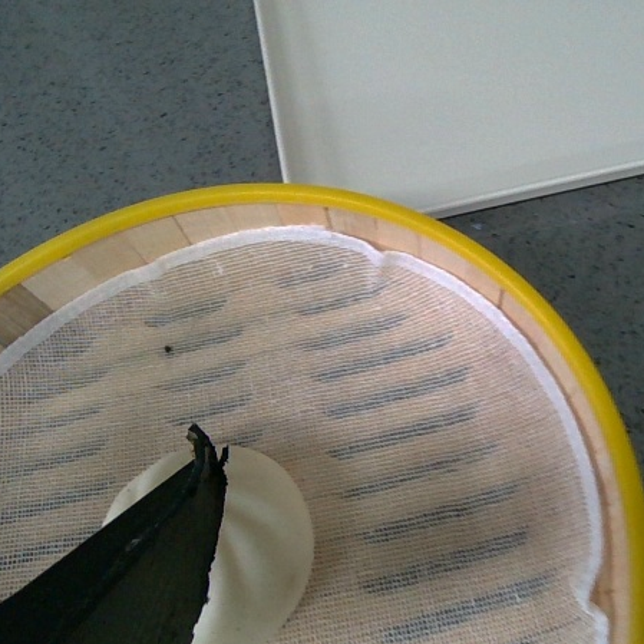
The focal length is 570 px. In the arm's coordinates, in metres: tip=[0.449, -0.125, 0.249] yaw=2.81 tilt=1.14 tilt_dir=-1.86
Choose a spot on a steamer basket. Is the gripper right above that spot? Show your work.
Steamer basket: at (334, 333)
Spot straight below the gripper: (453, 578)
Gap right in the picture: about -0.040 m
Gap up in the picture: about 0.082 m
Picture right, in the arm's axes = (cos(yaw), sin(yaw)) = (cos(2.81), sin(2.81)) = (-0.946, 0.326)
Picture up, in the arm's axes = (-sin(yaw), cos(yaw)) = (-0.326, -0.946)
Move = gap right * picture right + gap up * picture up = -0.040 * (-0.946, 0.326) + 0.082 * (-0.326, -0.946) = (0.011, -0.091) m
New position = tip + move = (0.449, -0.125) + (0.011, -0.091) = (0.460, -0.216) m
Distance to move = sqrt(0.011^2 + (-0.091)^2) = 0.092 m
Lined up (within 0.02 m)? 0.092 >= 0.02, so no
